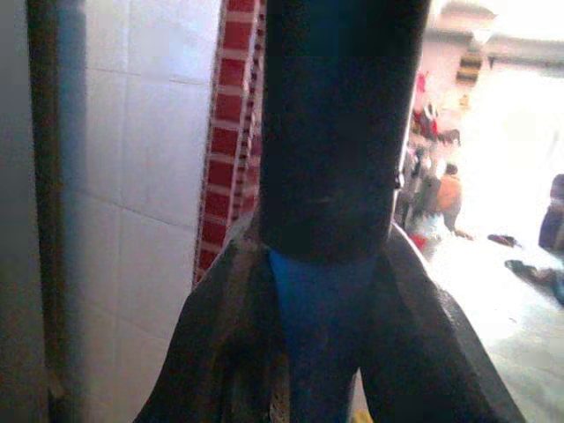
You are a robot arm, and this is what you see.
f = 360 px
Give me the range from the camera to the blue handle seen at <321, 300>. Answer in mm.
Roughly 67 millimeters.
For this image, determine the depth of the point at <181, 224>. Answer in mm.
The camera is 626 millimeters from the point at <181, 224>.
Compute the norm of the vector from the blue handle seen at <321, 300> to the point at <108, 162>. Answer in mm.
Just about 702 millimeters.
